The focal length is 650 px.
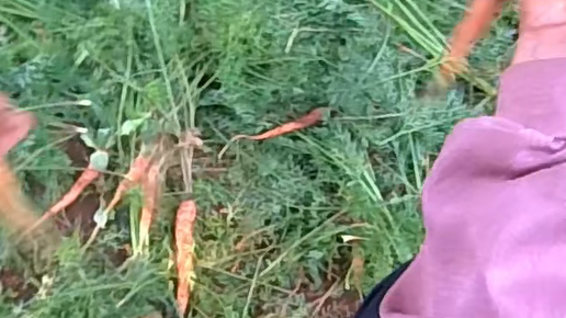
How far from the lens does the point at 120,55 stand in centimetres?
82.9

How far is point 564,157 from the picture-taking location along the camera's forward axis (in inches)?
13.80

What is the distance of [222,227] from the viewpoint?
2.642 feet

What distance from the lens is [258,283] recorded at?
78.3 centimetres

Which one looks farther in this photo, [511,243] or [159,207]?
[159,207]

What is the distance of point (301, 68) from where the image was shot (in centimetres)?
78.0

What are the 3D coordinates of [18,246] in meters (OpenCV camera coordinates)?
(-0.322, 0.106, 0.797)

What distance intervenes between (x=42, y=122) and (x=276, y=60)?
30.4cm

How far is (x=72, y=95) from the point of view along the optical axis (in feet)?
2.705

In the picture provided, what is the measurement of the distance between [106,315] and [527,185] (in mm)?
568

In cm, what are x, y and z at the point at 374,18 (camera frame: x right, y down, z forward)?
(11.3, -17.4, 81.0)

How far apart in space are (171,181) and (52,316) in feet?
0.685

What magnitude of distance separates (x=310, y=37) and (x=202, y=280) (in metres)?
0.326

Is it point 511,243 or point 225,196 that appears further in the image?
point 225,196

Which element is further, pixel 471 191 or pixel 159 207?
pixel 159 207

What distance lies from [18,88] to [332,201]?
41.6 centimetres

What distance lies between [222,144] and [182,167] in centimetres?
5.8

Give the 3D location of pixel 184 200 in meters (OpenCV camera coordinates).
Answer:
(-0.120, 0.050, 0.802)

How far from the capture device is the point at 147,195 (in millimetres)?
793

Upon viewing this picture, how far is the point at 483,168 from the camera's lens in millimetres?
360

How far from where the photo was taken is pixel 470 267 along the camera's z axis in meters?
0.348
